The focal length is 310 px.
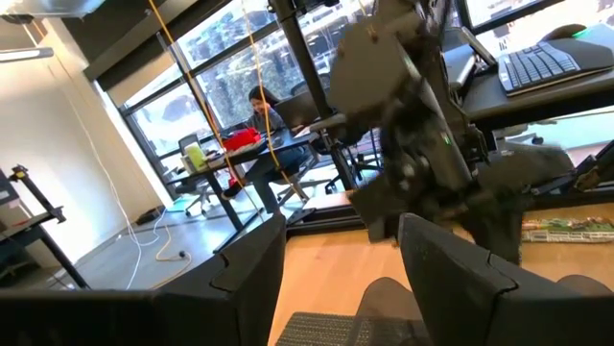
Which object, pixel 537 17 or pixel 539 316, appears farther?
pixel 537 17

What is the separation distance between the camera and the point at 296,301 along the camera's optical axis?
1.612 ft

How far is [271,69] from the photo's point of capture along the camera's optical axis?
11.588ft

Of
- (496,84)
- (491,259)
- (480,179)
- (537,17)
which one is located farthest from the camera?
(537,17)

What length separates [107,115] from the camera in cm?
458.6

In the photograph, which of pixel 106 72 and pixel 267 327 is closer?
pixel 267 327

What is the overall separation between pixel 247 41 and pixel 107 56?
79.29 inches

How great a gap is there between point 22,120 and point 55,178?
2.498 ft

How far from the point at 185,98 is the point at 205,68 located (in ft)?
2.090

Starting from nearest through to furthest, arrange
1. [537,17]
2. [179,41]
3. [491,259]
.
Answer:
[491,259] → [537,17] → [179,41]

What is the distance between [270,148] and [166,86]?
9.282ft

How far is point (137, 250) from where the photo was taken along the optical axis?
12.588ft

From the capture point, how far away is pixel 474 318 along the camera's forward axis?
0.063m

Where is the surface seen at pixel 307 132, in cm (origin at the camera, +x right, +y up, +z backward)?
(-1.6, 29.7, -211.1)

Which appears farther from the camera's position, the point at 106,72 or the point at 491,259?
the point at 106,72

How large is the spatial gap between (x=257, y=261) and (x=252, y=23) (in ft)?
12.268

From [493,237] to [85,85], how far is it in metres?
5.524

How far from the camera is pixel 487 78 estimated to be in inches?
34.99

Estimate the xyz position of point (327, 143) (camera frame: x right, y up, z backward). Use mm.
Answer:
(60, 109, -1051)

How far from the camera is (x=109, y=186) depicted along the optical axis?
448.0 centimetres

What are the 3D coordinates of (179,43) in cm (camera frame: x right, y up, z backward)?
(-159.1, 161.7, -377.3)

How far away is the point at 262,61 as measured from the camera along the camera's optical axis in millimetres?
3526

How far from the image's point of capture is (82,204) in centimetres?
414.4
